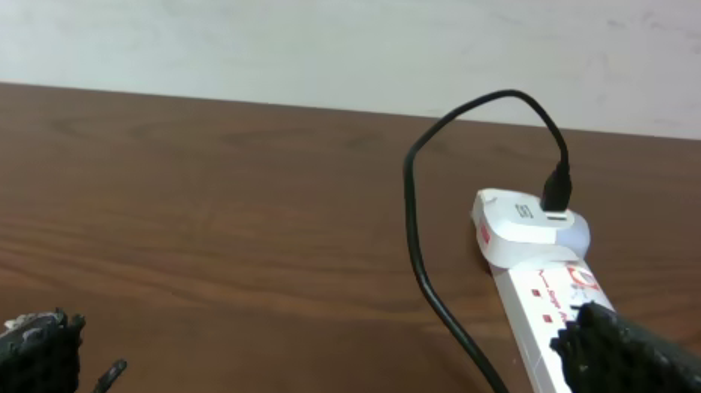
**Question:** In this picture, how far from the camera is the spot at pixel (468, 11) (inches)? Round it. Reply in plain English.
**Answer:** The spot at pixel (468, 11) appears at a camera distance of 22 in.

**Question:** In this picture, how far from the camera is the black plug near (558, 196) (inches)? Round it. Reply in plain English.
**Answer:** The black plug near (558, 196) appears at a camera distance of 14 in.

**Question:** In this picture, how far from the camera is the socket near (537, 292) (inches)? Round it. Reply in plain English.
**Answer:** The socket near (537, 292) appears at a camera distance of 13 in.

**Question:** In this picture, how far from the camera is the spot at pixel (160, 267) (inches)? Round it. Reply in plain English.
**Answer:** The spot at pixel (160, 267) appears at a camera distance of 14 in.

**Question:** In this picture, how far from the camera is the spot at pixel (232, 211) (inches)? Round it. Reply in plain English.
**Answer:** The spot at pixel (232, 211) appears at a camera distance of 16 in.

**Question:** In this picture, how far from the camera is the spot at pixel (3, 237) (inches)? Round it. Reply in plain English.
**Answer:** The spot at pixel (3, 237) appears at a camera distance of 14 in.

